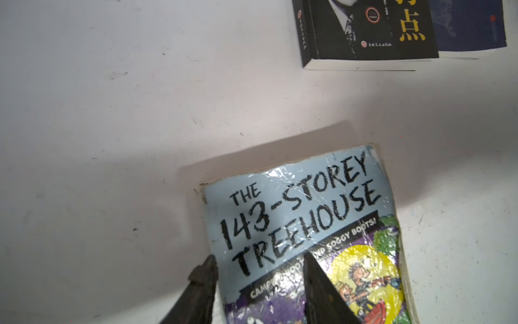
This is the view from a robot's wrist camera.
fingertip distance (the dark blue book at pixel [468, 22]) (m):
0.357
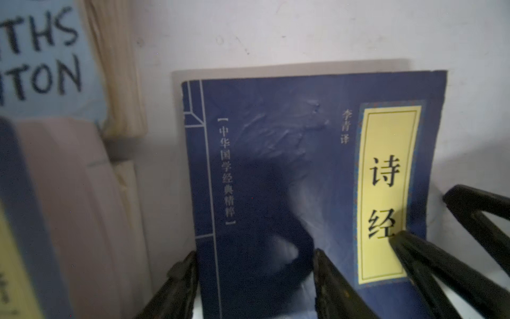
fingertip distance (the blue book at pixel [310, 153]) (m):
0.060
